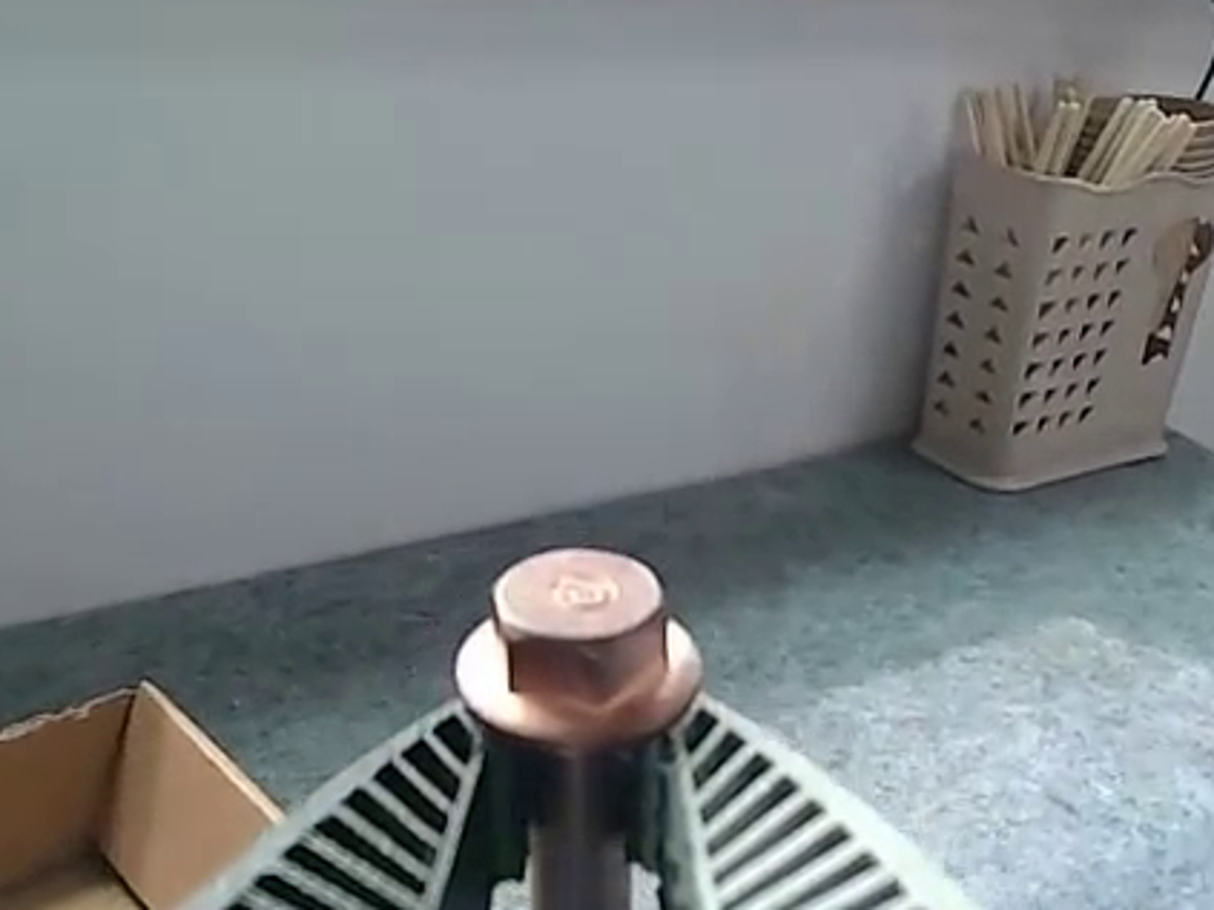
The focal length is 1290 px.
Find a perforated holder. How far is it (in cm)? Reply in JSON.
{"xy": [1063, 285], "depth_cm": 62.4}
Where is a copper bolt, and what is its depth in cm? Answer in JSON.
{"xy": [575, 632], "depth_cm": 11.5}
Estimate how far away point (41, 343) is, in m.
0.447
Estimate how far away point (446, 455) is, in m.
0.555
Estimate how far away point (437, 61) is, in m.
0.483
